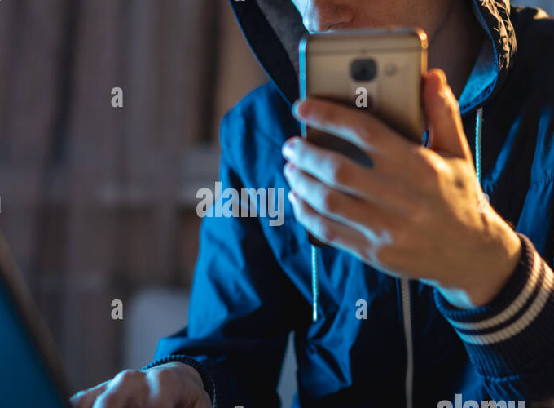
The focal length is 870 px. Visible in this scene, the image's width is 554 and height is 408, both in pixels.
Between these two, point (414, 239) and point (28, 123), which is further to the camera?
point (28, 123)

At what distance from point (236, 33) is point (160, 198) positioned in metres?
0.46

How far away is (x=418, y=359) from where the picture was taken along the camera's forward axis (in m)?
1.10

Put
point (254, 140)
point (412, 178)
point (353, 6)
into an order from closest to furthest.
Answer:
point (412, 178) < point (353, 6) < point (254, 140)

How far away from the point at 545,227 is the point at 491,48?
9.0 inches

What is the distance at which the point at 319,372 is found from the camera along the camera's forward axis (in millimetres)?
1181

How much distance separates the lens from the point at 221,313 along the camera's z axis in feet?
3.89

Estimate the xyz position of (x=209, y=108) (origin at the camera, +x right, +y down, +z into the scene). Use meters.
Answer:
(-0.17, -0.25, 2.26)

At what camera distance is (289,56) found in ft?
4.11

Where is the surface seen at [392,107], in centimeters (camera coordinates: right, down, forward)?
(9, -7, 65)

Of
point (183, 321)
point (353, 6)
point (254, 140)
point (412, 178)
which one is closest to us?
point (412, 178)

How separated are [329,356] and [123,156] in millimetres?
1216

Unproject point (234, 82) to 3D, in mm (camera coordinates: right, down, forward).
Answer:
(-111, -310, 2242)

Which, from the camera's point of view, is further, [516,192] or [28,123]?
[28,123]

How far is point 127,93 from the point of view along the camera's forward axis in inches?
88.1

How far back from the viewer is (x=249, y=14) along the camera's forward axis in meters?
1.26

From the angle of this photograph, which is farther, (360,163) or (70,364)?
(70,364)

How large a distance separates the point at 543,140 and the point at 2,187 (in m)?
1.55

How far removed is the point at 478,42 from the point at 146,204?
1.25 meters

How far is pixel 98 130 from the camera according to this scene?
223cm

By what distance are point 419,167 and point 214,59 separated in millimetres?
1717

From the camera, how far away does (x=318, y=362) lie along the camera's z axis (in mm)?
1187

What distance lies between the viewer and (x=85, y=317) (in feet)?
7.32
